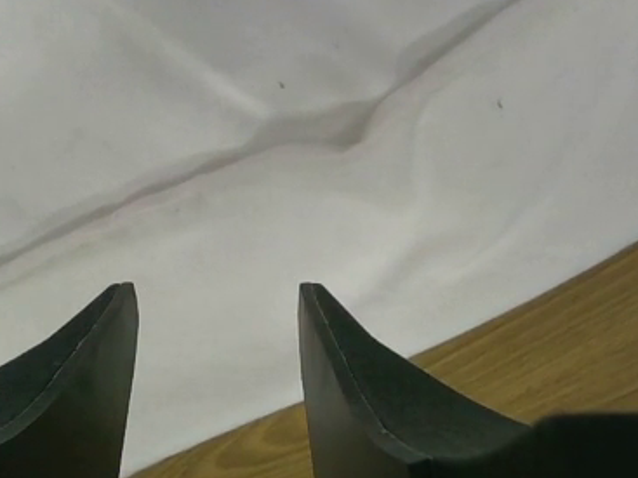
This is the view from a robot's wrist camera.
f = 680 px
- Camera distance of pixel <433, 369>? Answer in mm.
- About 258 mm.
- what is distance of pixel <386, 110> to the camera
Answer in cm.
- About 21.0 cm.
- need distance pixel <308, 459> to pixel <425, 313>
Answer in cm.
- roughly 7.7 cm
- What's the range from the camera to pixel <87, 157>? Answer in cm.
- The camera is 20.1 cm from pixel <87, 157>.
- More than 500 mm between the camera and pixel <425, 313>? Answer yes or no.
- no
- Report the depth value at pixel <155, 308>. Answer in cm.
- It's roughly 22.7 cm from the lens.
